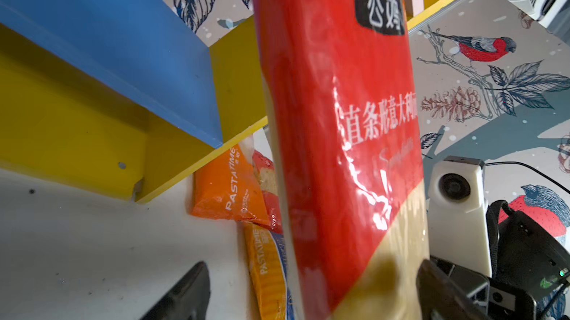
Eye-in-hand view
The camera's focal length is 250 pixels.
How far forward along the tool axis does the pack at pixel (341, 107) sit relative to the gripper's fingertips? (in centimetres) 1.1 cm
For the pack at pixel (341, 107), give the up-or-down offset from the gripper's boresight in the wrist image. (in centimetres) 5.9 cm up
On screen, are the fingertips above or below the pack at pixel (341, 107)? below
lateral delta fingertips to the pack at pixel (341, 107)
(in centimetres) 1.0 cm right
